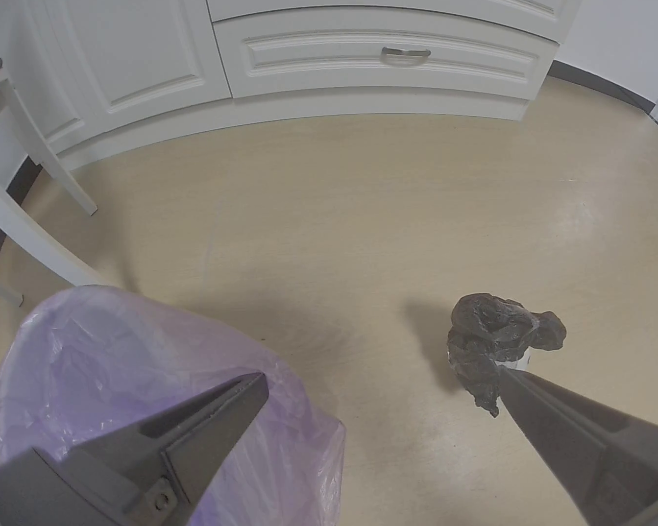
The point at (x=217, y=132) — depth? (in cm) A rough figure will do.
It's 60 cm away.

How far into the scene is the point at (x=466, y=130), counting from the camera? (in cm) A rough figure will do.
I'd say 54 cm.

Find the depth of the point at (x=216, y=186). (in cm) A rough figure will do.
51 cm.

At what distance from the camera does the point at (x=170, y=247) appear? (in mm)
Around 443 mm.

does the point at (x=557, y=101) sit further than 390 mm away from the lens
yes

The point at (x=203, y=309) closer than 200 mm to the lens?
no

